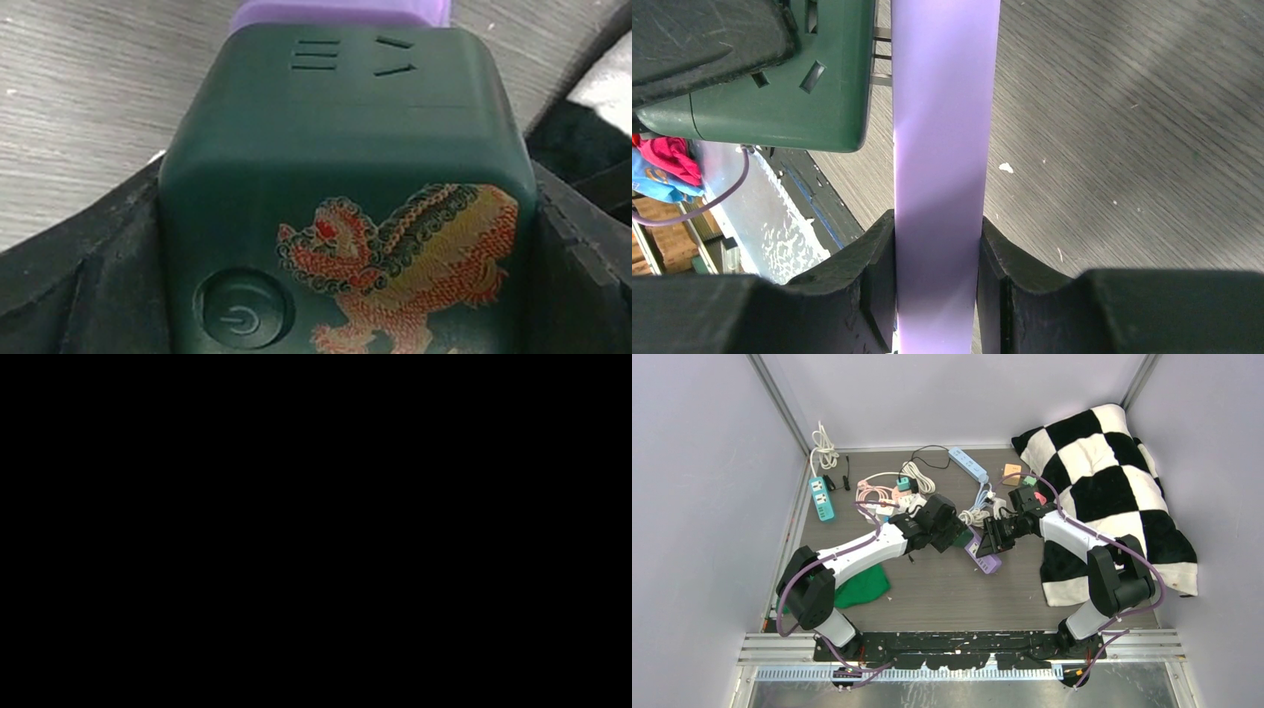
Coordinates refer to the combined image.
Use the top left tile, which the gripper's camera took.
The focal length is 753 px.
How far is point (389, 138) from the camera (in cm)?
11.2
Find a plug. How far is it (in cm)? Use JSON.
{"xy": [350, 236], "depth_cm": 11.1}
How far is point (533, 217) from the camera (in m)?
0.114
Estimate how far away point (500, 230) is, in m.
0.111
